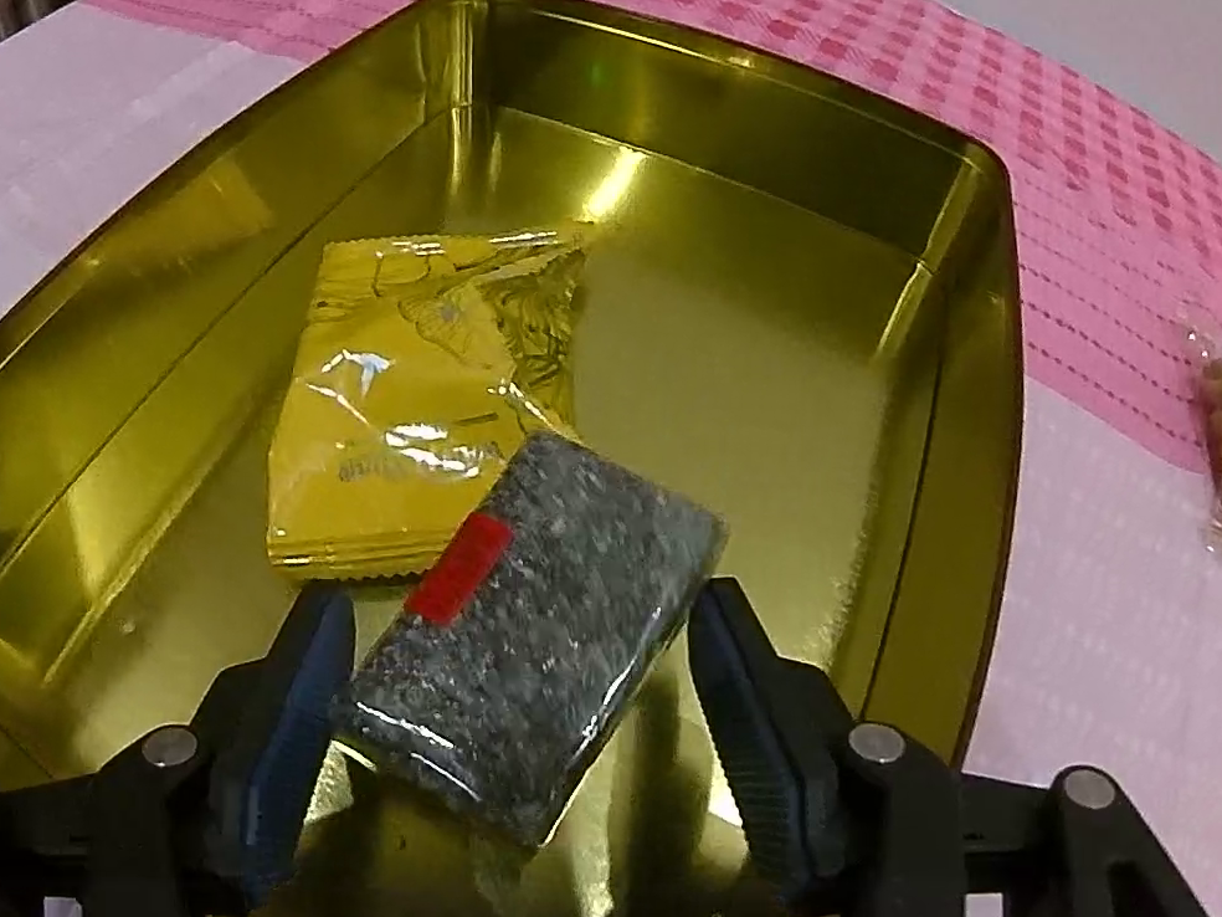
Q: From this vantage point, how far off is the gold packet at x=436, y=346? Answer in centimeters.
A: I'd say 15.7 centimeters.
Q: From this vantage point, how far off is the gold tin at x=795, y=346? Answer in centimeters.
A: I'd say 19.2 centimeters.
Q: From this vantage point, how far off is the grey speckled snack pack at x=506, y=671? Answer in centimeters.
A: I'd say 10.3 centimeters.
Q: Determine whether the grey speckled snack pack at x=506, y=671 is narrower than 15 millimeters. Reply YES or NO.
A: NO.
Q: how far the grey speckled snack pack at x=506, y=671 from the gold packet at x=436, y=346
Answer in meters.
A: Approximately 0.075 meters.
